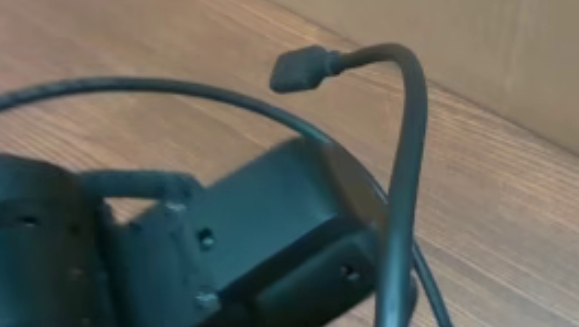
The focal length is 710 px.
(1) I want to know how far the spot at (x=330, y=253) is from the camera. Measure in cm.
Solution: Maybe 23.7 cm.
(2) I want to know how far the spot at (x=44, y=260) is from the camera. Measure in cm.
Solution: Maybe 21.6 cm.
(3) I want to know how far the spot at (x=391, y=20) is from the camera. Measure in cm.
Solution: Maybe 73.0 cm.
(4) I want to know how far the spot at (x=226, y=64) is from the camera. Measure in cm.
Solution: Maybe 81.0 cm.
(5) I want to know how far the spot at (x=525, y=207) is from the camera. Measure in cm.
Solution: Maybe 65.1 cm.
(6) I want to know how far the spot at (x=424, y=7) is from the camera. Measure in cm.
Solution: Maybe 68.1 cm.
